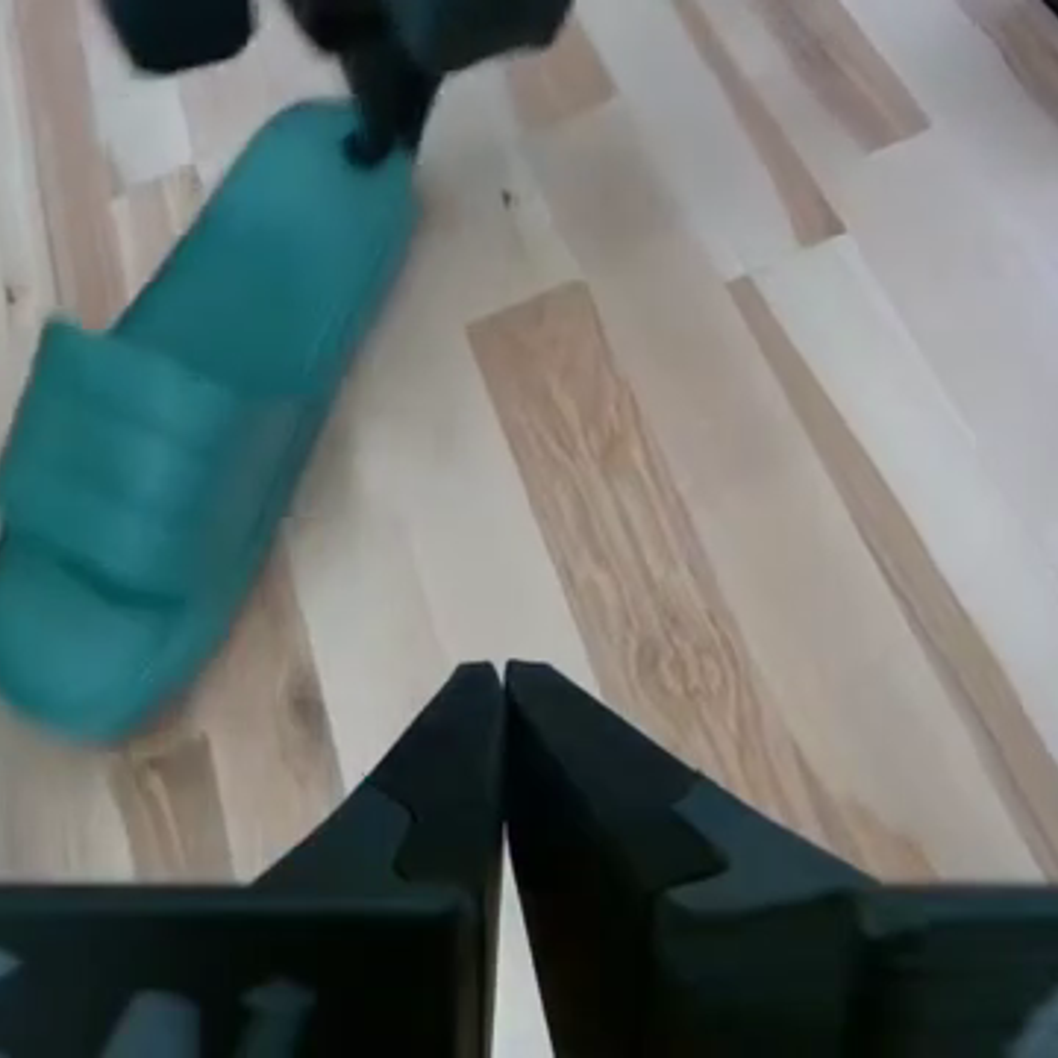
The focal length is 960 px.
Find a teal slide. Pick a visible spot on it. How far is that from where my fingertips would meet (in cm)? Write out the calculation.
Where the fingertips would meet: pixel (506, 705), depth ≈ 11.0 cm
Teal slide: pixel (180, 401), depth ≈ 28.4 cm
Ahead = object depth - fingertip depth = 28.4 - 11.0 = 17.4 cm
Right of the fingertips ≈ -8.1 cm
Down from the fingertips ≈ -6.0 cm
Total distance = √(ahead² + right² + down²) = √(17.4² + (-8.1)² + (-6.0)²) = 20.1 cm
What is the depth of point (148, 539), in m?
0.289
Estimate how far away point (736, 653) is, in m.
0.287
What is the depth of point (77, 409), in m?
0.290
